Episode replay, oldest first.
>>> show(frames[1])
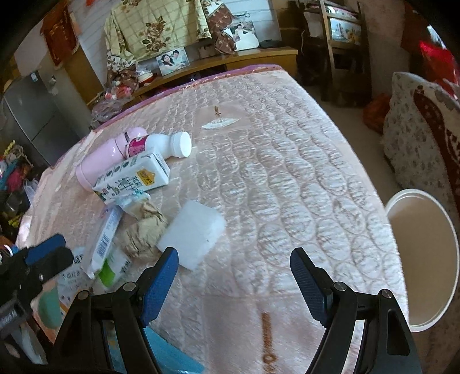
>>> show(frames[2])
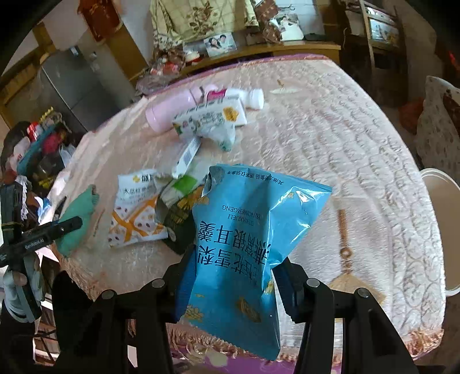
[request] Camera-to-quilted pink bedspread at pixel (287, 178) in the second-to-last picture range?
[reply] I'd say 19.3 centimetres.
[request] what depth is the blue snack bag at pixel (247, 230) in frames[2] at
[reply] Depth: 9.4 centimetres.
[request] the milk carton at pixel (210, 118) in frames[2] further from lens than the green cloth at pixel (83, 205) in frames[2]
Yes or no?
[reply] Yes.
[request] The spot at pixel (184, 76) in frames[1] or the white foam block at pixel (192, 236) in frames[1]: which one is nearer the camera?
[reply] It's the white foam block at pixel (192, 236) in frames[1].
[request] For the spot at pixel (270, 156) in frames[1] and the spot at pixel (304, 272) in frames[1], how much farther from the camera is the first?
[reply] It's 12.9 centimetres deeper.
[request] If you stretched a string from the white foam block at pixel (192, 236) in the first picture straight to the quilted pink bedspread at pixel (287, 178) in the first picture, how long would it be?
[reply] About 12.1 centimetres, straight-line.
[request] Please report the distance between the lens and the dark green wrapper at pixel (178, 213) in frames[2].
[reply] Its depth is about 18.0 centimetres.
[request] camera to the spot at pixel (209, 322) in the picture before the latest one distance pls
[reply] 12.9 centimetres from the camera.
